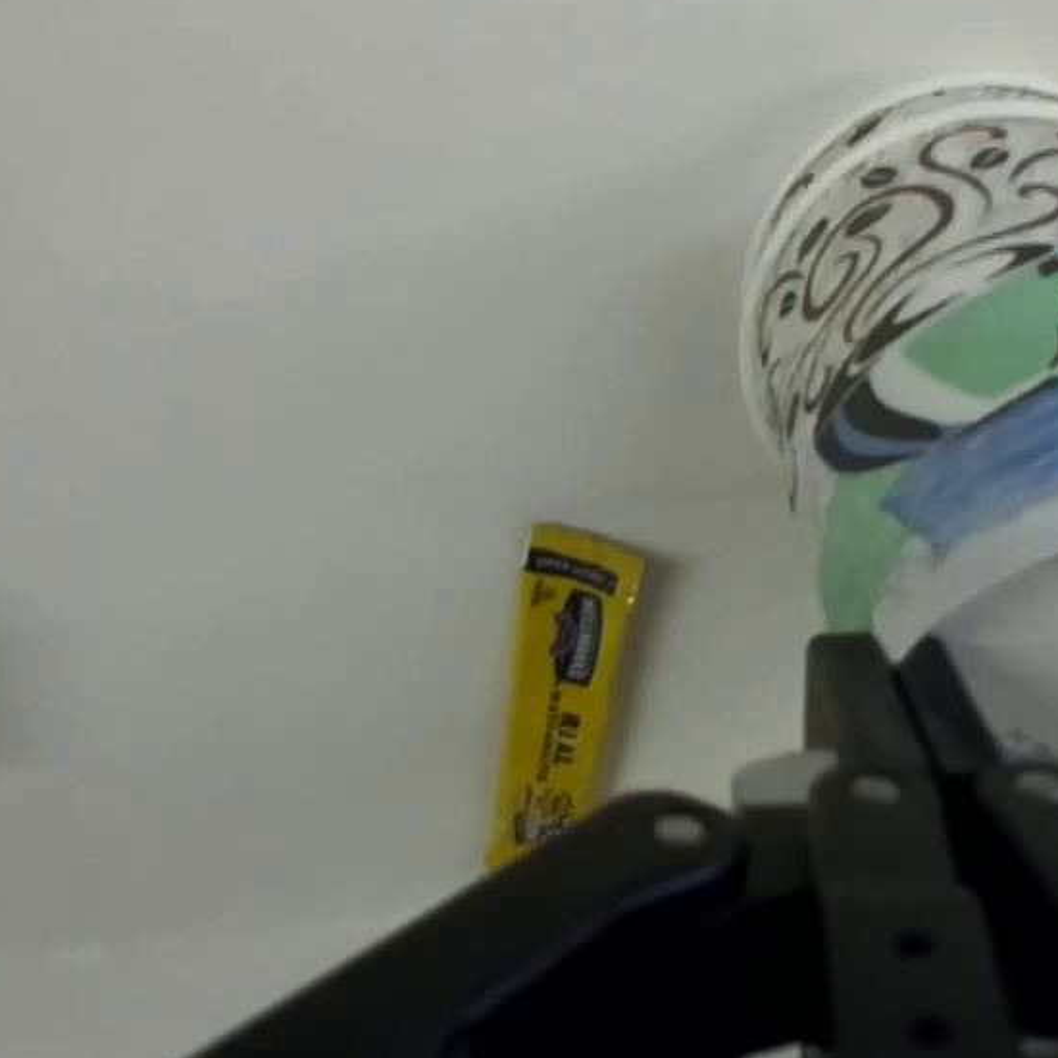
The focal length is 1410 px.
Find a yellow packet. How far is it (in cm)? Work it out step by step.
Pixel: (576, 574)
Opposite edges: (510, 694), (609, 713)
Size in the image = √((609 - 510)² + (713 - 694)²) = 101 px
Physical size ≈ 2.4 cm
Distance = focal length · physical size / size in the image = 1410 · 2.4 / 101 = 33.5 cm
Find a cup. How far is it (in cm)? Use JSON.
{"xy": [1012, 401], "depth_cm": 17.6}
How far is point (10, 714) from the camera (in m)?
0.366
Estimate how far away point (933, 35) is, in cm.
25.9
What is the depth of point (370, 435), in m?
0.313
